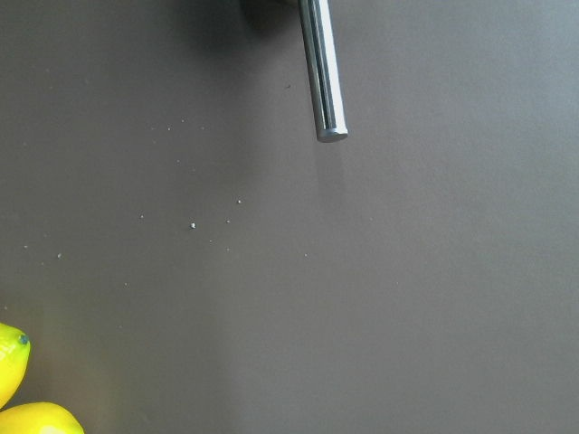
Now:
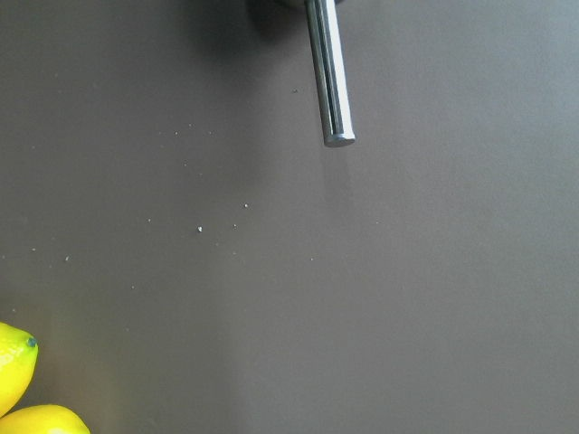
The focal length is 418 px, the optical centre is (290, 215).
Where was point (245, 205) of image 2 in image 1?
[239, 201]
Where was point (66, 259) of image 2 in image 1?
[58, 256]
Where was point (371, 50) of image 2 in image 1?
[364, 45]
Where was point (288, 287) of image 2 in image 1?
[282, 282]
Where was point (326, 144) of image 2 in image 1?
[319, 139]
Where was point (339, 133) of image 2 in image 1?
[332, 128]
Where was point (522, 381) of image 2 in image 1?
[516, 375]
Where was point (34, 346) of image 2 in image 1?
[27, 344]
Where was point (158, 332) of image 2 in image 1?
[152, 329]
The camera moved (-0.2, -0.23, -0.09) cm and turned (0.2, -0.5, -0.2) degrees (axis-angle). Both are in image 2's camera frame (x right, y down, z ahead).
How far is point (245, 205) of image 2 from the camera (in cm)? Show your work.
In image 1: (239, 201)
Lens distortion: small
Without the rotation = (239, 201) rotated by (-0.2, 0.5, 0.2) degrees = (243, 202)
Parallax in y = 202 - 205 = -3 px, too small to triangulate
Depth by eye ≈ 30.0 cm
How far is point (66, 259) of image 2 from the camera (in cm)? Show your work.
In image 1: (58, 256)
Lens distortion: small
Without the rotation = (58, 256) rotated by (-0.2, 0.5, 0.2) degrees = (63, 256)
Parallax in x = 63 - 66 = -3 px, too small to triangulate
Depth by eye ≈ 30.0 cm
